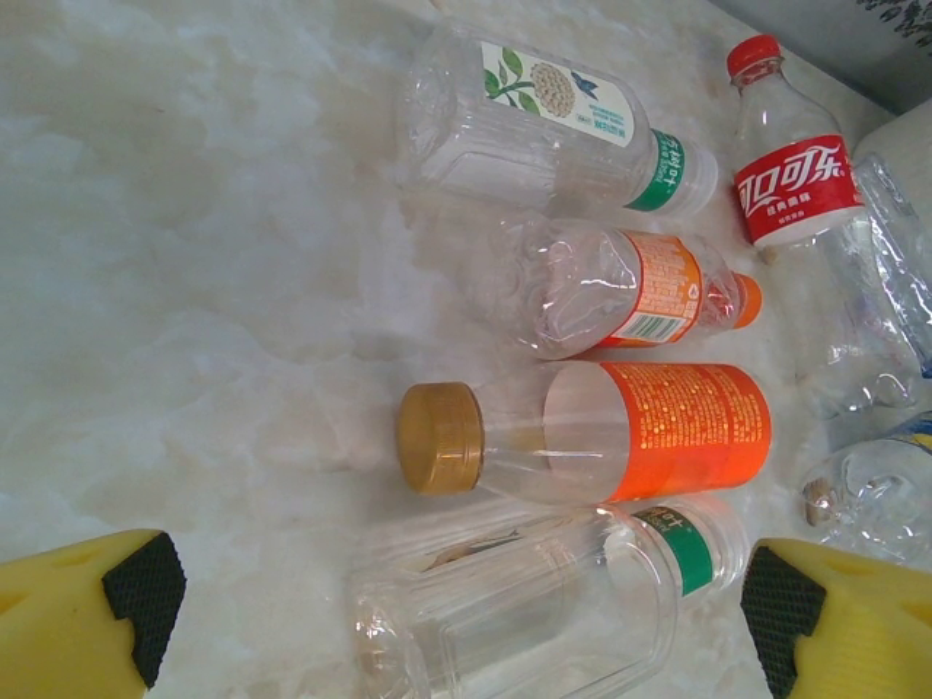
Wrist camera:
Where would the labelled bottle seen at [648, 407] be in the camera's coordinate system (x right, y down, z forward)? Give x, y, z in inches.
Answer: (2.8, 0.8, 8.4)
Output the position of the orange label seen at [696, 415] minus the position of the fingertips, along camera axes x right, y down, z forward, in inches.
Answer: (3.6, -0.4, 5.0)
